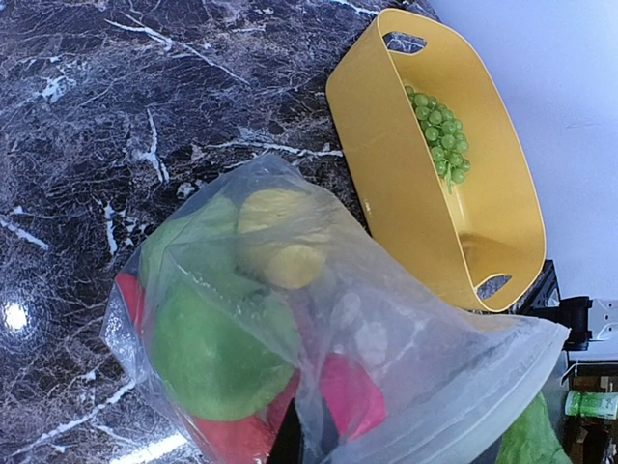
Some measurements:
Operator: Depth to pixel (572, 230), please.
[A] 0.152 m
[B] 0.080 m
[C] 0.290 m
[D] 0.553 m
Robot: [D]
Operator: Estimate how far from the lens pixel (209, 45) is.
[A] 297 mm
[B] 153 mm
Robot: [A]
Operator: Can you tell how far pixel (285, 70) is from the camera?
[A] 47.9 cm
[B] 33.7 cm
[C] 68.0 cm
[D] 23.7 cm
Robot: [B]
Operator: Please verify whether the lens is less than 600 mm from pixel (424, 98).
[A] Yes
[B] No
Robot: [A]
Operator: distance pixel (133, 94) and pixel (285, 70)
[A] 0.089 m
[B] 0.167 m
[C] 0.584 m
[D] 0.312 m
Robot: [B]
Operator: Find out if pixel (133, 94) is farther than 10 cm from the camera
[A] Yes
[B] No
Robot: [A]
